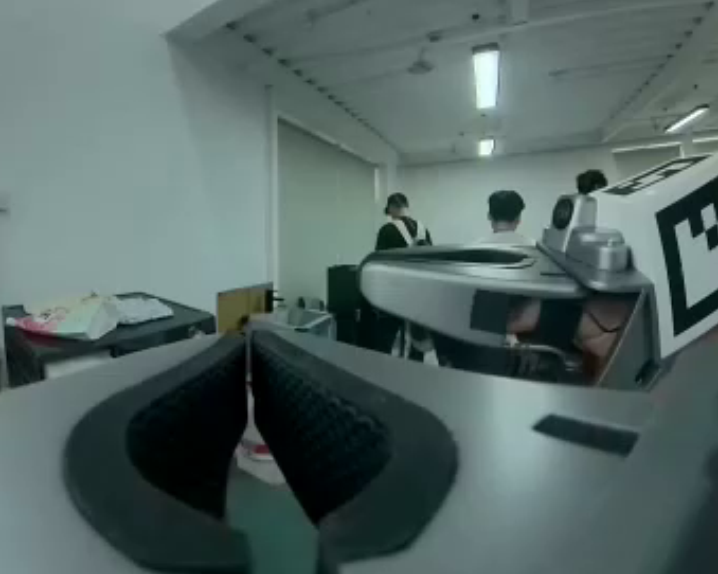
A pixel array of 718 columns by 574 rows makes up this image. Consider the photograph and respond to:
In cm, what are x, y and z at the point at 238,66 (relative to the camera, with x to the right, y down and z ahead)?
(-80.3, -160.2, 184.7)

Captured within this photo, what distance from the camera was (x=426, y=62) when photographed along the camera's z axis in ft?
6.22

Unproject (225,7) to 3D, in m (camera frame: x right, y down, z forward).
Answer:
(-0.596, -1.434, 1.130)

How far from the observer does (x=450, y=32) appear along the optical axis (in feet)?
6.56

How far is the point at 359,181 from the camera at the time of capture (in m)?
4.75

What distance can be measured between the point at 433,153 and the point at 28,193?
555.2 centimetres

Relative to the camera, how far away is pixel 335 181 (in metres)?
3.97

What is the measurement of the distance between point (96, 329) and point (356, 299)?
2.63m

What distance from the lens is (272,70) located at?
2.15 meters

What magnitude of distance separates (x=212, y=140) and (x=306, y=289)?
1.97 meters

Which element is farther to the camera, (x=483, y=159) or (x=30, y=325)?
(x=483, y=159)

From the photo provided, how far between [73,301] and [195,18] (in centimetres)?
160.2

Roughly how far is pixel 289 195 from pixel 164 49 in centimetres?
180.2

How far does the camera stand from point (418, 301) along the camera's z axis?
0.16 metres

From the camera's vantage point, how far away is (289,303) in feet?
10.24

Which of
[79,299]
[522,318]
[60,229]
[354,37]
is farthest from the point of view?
[354,37]

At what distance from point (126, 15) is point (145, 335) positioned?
164.6 centimetres

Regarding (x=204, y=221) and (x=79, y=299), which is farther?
(x=204, y=221)

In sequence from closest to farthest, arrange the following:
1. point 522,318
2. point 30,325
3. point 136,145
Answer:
point 522,318 < point 30,325 < point 136,145

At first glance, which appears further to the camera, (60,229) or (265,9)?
(265,9)

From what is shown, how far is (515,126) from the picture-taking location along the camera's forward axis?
4301mm

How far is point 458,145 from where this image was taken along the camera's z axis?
16.099 ft

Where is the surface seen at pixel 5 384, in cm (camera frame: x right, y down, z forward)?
(-119.5, 49.2, 74.6)
